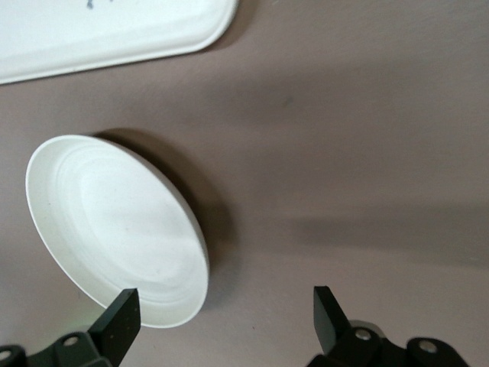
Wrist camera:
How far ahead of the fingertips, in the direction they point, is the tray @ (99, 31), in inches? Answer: It's 2 inches.
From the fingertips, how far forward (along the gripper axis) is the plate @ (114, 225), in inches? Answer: About 5 inches.
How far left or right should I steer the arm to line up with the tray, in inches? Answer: Approximately 4 inches to the left.
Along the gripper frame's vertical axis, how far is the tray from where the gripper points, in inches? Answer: Approximately 6 inches up.
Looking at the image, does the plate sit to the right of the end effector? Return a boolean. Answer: False
